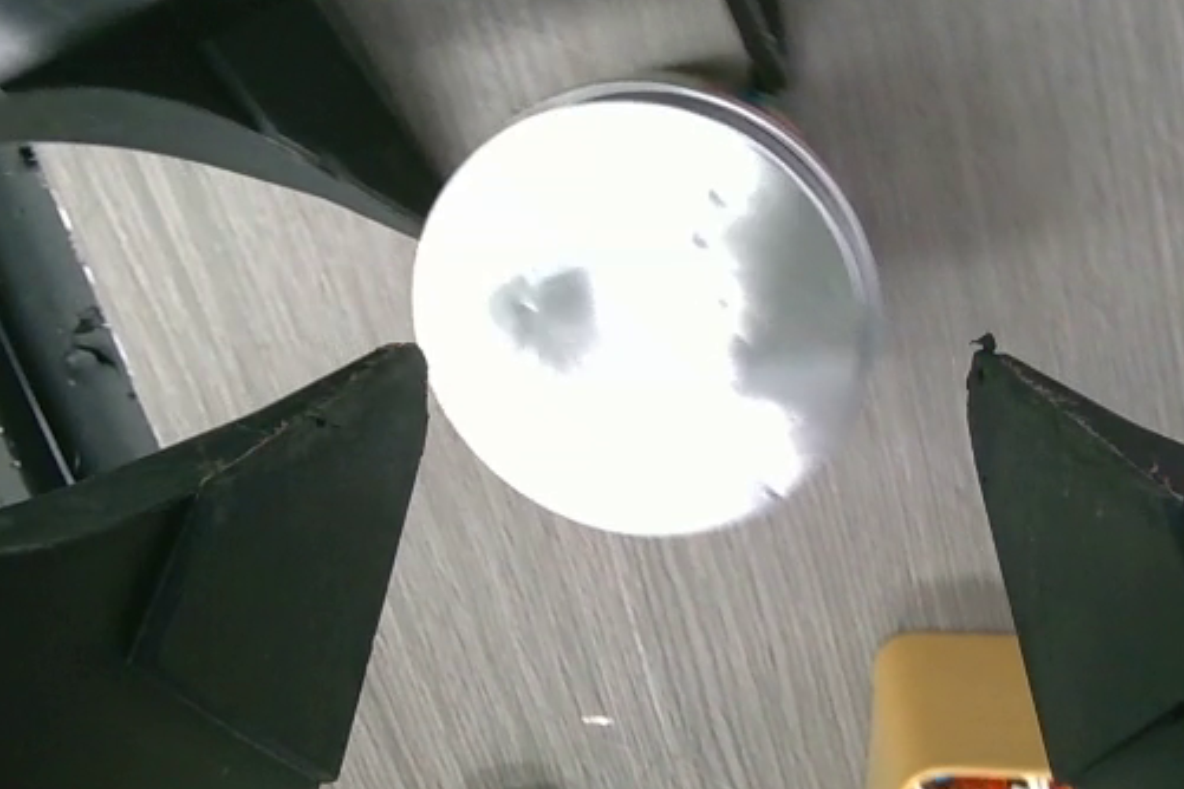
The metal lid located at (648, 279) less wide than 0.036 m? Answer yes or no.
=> no
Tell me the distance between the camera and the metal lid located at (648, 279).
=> 0.158 m
